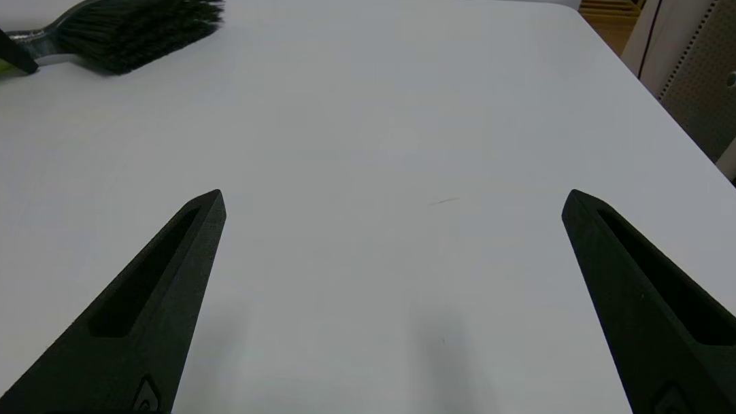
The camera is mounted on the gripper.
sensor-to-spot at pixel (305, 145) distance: 13 inches
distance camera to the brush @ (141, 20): 15 inches
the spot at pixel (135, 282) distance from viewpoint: 4 inches
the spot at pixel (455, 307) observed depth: 9 inches
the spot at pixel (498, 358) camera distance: 8 inches
